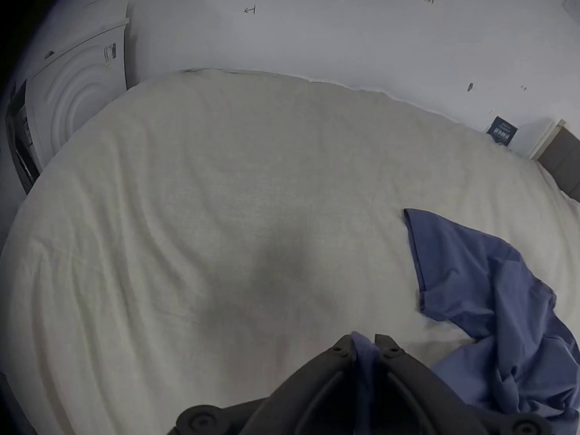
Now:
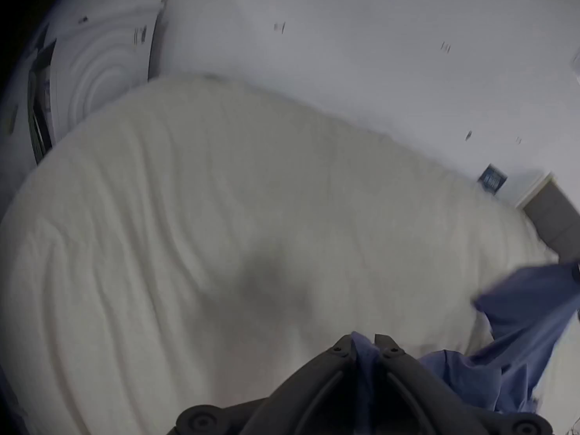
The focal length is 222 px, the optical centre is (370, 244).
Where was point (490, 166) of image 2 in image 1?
[497, 118]
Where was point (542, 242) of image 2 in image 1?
[563, 193]
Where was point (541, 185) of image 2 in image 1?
[553, 133]
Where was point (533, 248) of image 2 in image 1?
[557, 201]
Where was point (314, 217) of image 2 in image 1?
[309, 180]
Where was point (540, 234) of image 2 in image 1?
[559, 185]
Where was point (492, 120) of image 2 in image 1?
[492, 69]
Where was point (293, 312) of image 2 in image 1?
[293, 293]
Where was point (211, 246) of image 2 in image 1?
[192, 231]
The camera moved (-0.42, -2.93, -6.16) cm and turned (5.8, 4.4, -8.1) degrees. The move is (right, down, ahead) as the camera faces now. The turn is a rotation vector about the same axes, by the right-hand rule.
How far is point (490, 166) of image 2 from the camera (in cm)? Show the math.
Match in image 1: (497, 118)
Lens distortion: too large to triangulate
Depth by eye ~ 106.5 cm
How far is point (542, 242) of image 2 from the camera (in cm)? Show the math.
Match in image 1: (563, 193)
Lens distortion: too large to triangulate
Depth by eye ~ 95.3 cm
